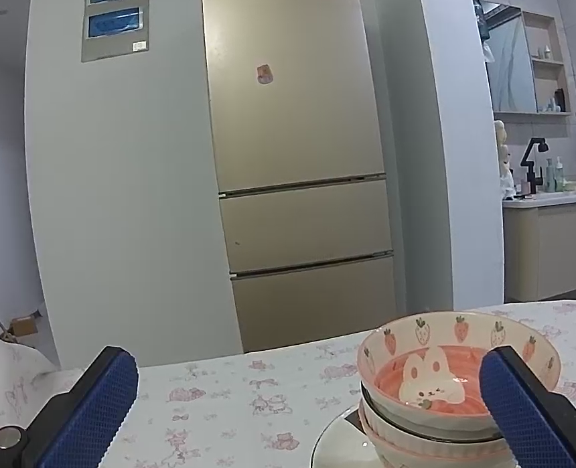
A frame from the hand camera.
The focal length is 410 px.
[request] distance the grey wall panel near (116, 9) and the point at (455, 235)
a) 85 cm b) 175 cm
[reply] b)
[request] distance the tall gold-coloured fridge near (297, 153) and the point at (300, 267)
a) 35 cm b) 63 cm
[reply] a)
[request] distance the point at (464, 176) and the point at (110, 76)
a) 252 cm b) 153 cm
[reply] b)
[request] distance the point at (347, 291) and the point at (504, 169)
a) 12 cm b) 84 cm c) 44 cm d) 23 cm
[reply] b)
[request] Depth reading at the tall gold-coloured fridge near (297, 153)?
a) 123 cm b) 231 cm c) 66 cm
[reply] a)
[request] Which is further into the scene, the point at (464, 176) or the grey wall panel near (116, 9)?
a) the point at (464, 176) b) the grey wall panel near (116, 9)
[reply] b)
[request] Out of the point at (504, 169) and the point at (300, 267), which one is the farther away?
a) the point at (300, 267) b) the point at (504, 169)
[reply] b)
